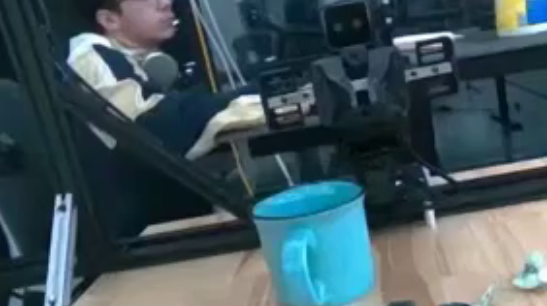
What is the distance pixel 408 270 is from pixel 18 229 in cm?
54.6

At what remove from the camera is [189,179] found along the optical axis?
801mm

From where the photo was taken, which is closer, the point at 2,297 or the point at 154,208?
the point at 2,297

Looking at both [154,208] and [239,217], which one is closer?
[239,217]

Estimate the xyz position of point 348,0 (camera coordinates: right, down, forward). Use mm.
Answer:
(71, -139, 591)

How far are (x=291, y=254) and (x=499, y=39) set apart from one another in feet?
3.071

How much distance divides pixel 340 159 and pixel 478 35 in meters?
0.791

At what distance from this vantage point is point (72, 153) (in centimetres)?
78.2

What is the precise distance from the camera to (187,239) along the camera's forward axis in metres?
0.823

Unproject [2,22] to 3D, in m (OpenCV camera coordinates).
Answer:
(-0.292, -0.141, 0.763)

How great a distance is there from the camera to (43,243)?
843 mm

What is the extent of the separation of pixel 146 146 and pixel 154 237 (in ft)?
0.430

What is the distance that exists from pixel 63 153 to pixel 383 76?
0.409 m

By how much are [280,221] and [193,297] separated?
17.6cm

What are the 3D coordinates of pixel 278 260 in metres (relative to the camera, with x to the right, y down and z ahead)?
(0.006, 0.096, 0.556)

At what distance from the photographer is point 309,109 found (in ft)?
1.954

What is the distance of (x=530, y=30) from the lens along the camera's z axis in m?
1.278

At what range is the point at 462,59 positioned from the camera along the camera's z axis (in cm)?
120.8

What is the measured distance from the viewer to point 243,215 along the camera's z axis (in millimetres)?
801

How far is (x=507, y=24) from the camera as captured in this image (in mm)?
1295
